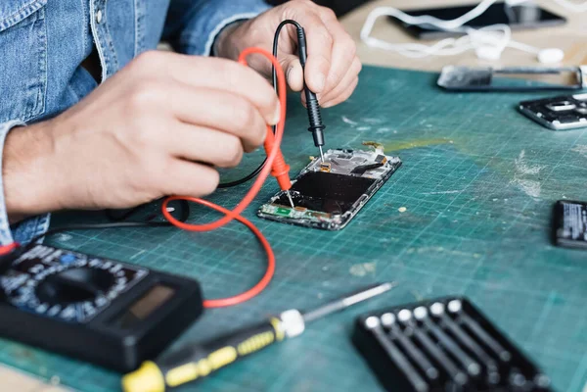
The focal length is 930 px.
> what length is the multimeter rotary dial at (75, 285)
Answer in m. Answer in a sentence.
I'd guess 0.05 m.
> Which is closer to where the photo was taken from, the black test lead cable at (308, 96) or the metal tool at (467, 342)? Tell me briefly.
the metal tool
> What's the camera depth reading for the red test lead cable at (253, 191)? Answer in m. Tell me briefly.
Estimated at 0.61 m.
